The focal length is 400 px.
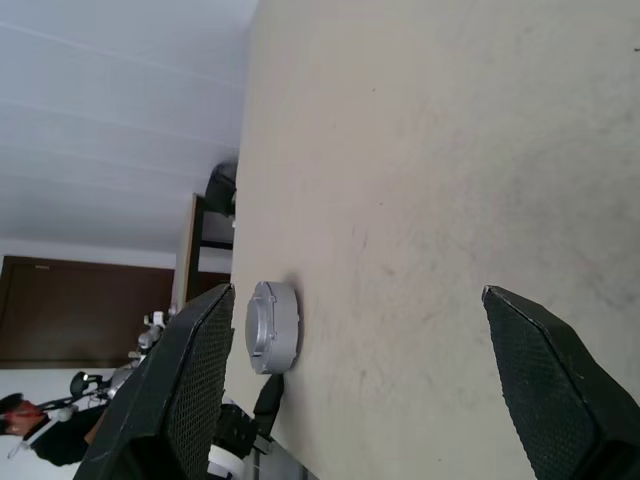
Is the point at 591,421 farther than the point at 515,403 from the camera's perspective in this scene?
No

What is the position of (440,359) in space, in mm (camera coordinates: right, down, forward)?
(64, 62, 199)

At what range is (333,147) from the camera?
36.5 centimetres

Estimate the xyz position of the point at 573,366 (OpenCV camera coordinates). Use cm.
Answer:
(4.6, 2.3, 7.0)

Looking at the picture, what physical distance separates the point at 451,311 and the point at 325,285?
0.164 metres

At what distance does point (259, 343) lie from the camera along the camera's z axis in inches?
15.37

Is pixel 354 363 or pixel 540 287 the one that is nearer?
pixel 540 287

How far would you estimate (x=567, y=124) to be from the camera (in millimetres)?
148

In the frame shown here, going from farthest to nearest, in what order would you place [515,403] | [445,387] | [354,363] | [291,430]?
[291,430] → [354,363] → [445,387] → [515,403]

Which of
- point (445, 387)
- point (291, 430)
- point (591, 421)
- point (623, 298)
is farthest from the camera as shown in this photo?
point (291, 430)

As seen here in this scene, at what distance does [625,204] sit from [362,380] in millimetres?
193

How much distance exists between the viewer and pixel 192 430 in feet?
0.229

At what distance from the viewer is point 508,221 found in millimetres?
169

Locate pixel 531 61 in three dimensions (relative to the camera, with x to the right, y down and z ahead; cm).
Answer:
(9.3, -7.6, 16.8)

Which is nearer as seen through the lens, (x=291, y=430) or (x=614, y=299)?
(x=614, y=299)

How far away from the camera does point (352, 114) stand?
0.335 meters

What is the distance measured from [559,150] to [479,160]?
0.043 m

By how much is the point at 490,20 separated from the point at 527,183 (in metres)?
0.092

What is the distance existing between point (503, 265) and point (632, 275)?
4.9 centimetres

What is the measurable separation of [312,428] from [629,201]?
29.4 cm

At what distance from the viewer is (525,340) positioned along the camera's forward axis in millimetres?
83

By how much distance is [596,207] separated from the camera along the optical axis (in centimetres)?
13.4

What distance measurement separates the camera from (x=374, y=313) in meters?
0.266
